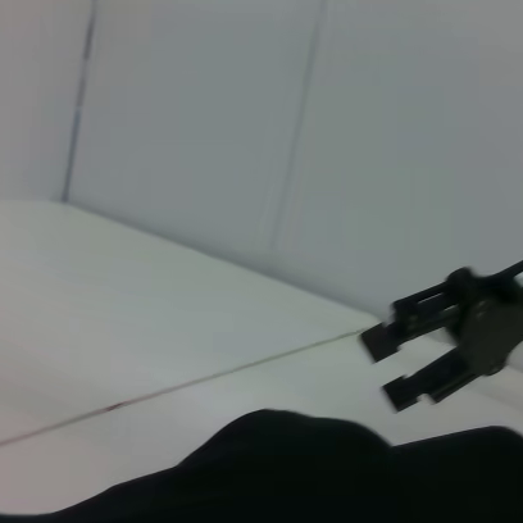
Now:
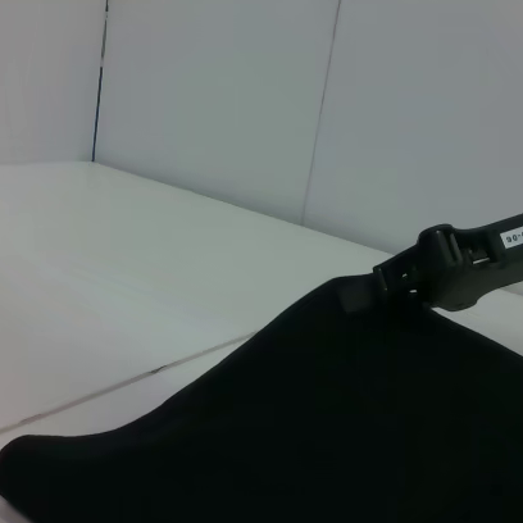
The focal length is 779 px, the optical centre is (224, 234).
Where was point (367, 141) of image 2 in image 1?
[333, 196]
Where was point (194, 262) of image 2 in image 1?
[158, 305]
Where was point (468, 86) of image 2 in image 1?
[431, 149]
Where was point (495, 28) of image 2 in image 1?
[457, 96]
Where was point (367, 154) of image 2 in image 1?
[332, 209]
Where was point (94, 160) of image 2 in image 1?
[66, 201]
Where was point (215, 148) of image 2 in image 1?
[186, 195]
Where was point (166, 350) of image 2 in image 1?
[125, 388]
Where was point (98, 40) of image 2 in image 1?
[76, 85]
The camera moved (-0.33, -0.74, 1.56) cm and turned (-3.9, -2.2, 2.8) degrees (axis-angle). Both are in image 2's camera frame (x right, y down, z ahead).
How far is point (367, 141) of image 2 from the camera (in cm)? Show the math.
Match in image 1: (333, 196)
Lens distortion: small
Corrected for the turn = (333, 196) rotated by (3.9, 2.2, -2.8) degrees = (361, 136)
Parallax in x = 361 − 367 = -6 px, too small to triangulate
Estimated depth ≈ 94.1 cm
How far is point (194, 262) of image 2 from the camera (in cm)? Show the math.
Match in image 1: (158, 305)
Lens distortion: small
Corrected for the turn = (158, 305) rotated by (3.9, 2.2, -2.8) degrees = (190, 254)
Parallax in y = 254 − 262 = -8 px, too small to triangulate
Estimated depth ≈ 78.8 cm
